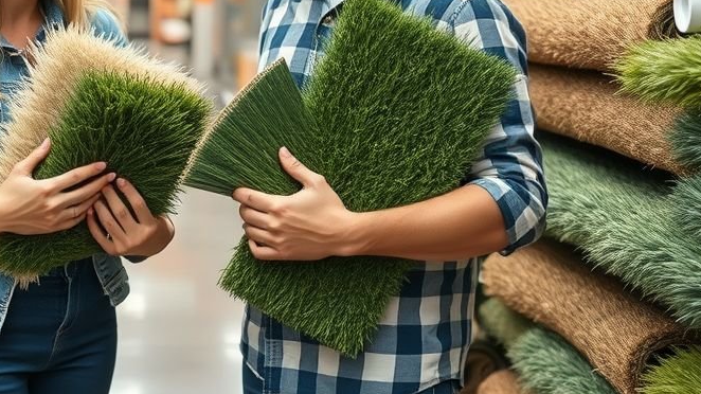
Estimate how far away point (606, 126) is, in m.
1.95
